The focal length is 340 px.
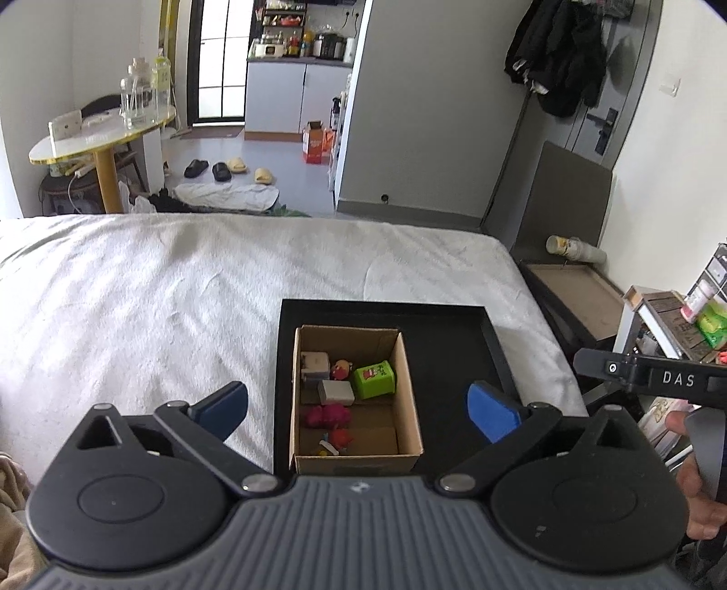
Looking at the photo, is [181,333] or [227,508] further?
[181,333]

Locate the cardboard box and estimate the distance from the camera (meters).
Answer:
(355, 390), 0.515 meters

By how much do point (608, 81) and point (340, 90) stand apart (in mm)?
2117

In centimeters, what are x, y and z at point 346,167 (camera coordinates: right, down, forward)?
(-7.0, -73.8, 172.2)

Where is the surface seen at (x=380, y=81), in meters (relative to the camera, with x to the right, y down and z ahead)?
(0.108, -1.087, 1.390)

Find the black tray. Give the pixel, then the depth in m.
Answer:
(459, 327), 0.673 m

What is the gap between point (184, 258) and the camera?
0.725 m

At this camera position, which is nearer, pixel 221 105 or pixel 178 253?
pixel 178 253

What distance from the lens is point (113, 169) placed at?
35.16 inches

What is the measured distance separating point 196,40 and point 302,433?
3.517 metres

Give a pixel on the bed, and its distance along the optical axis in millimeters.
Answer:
(181, 282), 661 millimeters

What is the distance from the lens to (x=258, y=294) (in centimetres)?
66.8

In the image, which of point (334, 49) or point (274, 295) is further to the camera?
point (334, 49)

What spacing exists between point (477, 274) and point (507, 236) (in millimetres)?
1110

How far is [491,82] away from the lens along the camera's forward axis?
1380mm

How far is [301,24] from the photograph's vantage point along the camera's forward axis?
7.232 ft

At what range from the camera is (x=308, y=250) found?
0.799 metres

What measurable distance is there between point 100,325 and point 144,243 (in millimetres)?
283

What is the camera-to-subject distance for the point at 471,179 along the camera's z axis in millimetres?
1805

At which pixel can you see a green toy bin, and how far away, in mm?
(374,379), 480 mm

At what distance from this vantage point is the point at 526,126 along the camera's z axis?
4.908 feet
